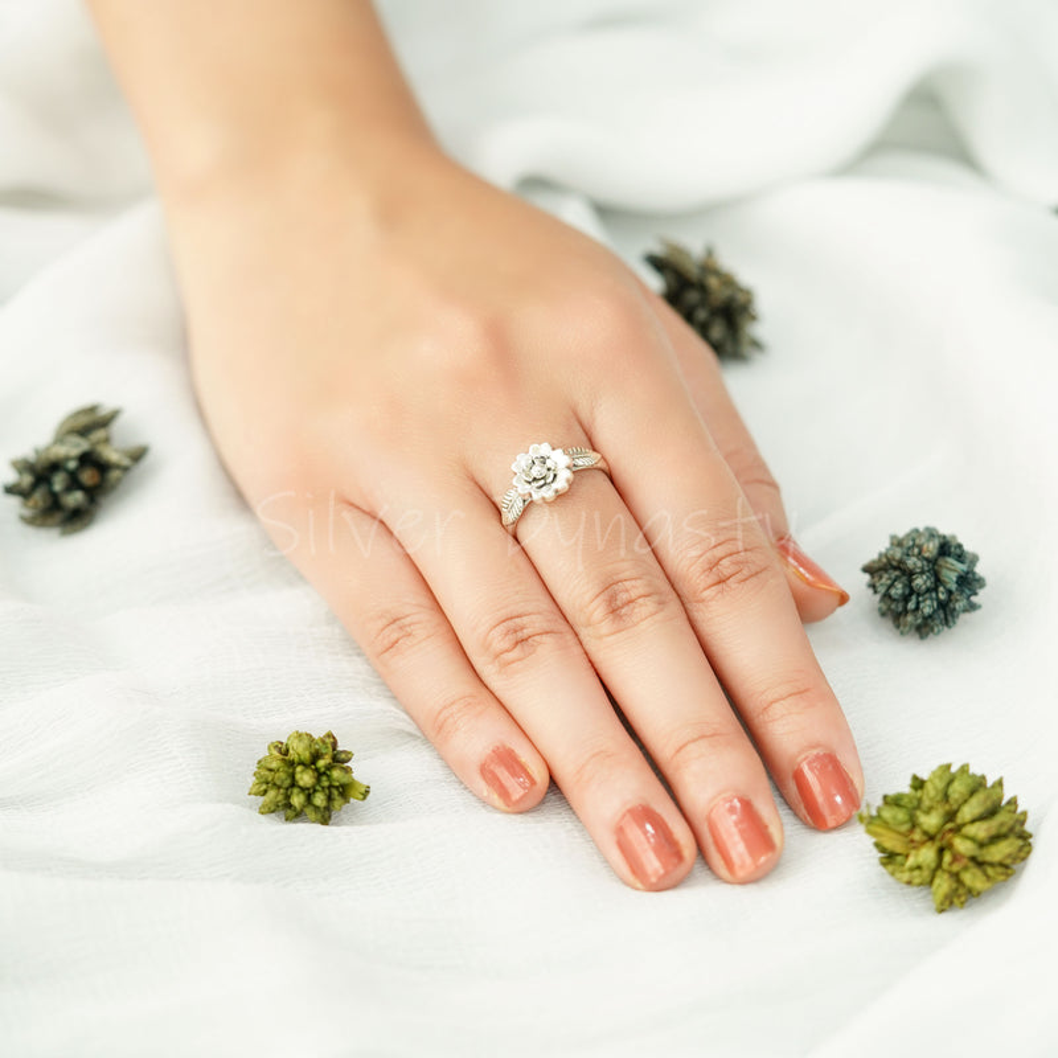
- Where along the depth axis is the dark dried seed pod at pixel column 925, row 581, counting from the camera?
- Approximately 32.2 cm.
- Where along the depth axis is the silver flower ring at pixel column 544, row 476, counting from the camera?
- Approximately 32.2 cm.
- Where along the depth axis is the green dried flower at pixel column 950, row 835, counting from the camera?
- Approximately 27.6 cm.
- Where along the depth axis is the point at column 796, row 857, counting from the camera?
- Approximately 28.9 cm.
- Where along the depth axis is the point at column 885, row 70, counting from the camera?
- Approximately 41.7 cm.
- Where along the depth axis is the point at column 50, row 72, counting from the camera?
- Approximately 41.9 cm.
